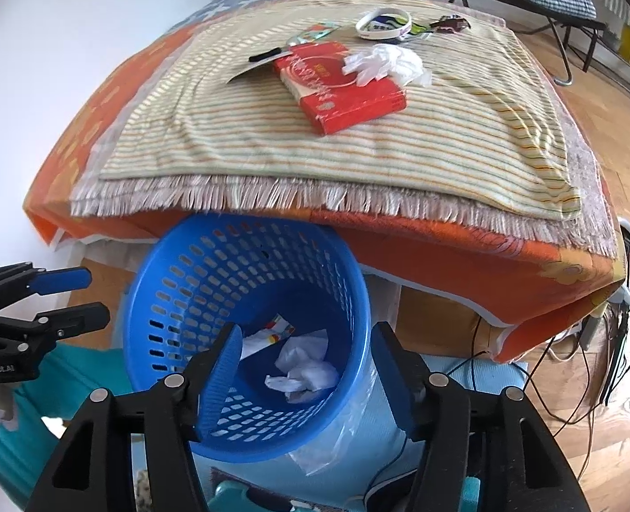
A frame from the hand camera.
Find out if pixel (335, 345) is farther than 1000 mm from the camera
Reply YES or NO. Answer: NO.
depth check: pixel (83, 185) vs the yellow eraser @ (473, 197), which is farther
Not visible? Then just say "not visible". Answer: not visible
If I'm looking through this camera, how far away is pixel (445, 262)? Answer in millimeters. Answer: 227
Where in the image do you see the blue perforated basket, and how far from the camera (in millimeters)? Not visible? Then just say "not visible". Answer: (171, 308), 301 mm
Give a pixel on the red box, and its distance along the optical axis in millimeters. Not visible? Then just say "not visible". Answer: (341, 87), 193 mm
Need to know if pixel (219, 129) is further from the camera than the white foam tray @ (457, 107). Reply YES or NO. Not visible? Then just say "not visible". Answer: not visible
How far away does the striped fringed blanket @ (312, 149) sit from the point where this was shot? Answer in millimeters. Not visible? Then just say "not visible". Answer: 197
